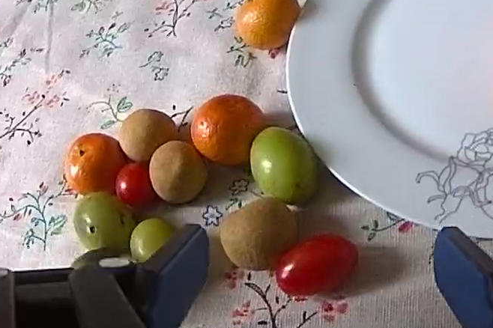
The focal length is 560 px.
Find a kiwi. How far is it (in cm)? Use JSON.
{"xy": [257, 232], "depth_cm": 20.2}
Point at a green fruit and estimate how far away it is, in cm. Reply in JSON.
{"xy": [282, 158], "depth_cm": 21.8}
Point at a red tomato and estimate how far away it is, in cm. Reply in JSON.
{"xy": [315, 266], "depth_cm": 19.2}
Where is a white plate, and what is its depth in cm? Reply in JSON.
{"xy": [402, 100], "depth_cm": 24.3}
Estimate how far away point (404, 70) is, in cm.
25.4
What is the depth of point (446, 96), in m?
0.24
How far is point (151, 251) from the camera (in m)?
0.21
